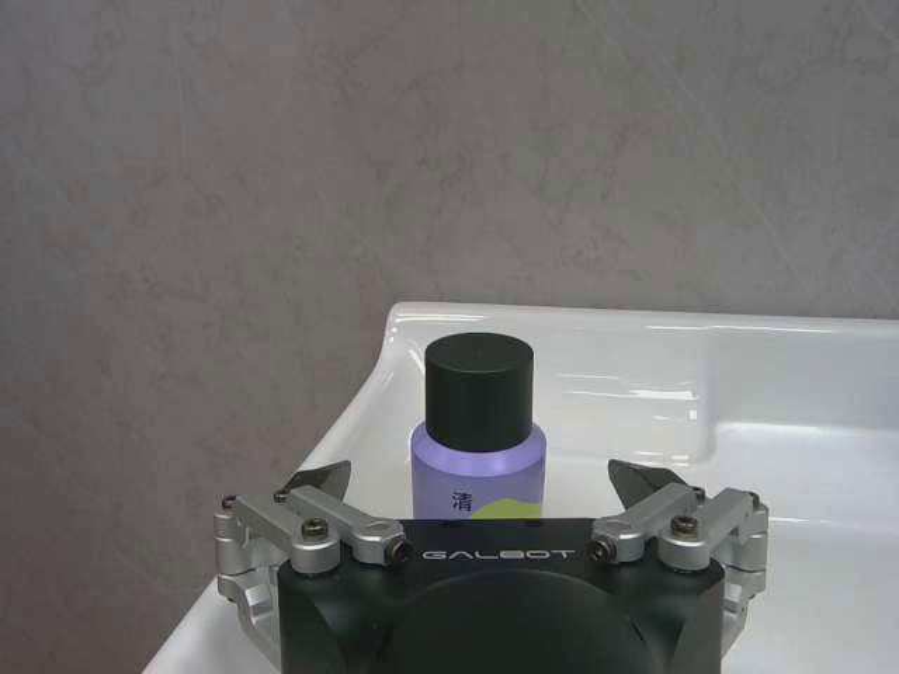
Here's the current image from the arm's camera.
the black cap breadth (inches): 1.3
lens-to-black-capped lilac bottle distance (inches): 6.6
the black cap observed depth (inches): 6.3
